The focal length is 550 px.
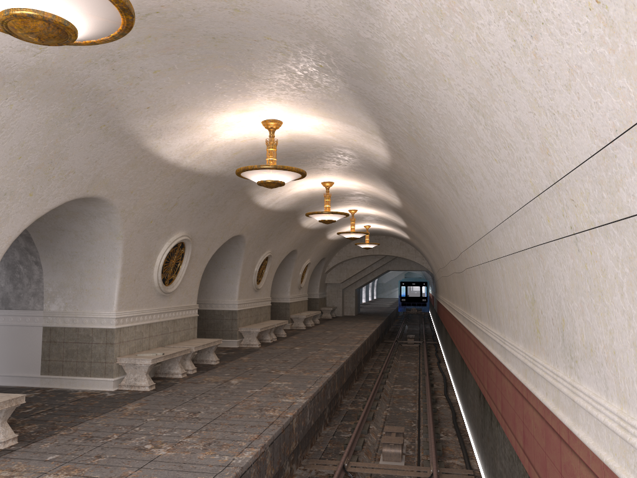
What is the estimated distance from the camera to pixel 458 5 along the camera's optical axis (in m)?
2.46

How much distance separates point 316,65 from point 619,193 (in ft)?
12.8

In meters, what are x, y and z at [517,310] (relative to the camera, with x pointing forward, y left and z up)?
(4.40, -1.59, -0.57)

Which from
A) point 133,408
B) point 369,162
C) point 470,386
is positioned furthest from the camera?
point 470,386

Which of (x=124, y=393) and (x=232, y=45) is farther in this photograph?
(x=124, y=393)

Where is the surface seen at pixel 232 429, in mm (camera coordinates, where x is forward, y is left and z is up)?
(6501, 1008, -2239)

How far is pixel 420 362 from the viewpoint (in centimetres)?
1930

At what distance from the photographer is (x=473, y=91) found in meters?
3.06

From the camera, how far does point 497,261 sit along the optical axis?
4.99 meters

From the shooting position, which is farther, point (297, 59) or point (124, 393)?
point (124, 393)

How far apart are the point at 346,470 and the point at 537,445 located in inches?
174

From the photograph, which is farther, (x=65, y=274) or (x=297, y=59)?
(x=65, y=274)

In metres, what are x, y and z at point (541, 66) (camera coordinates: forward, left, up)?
(2.06, -0.83, 0.64)

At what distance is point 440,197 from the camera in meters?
7.13

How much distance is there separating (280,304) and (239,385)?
37.4 ft

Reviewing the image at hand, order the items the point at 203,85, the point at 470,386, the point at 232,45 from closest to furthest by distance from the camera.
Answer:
the point at 232,45
the point at 203,85
the point at 470,386

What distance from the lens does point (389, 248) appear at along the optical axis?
1046 inches

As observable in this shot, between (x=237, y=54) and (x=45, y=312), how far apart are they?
5.90 metres

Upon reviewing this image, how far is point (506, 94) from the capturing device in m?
2.60

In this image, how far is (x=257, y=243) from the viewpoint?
14910 mm

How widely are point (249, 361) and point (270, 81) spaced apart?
7320mm

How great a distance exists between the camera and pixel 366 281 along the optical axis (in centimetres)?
2911

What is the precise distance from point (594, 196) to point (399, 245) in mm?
24560
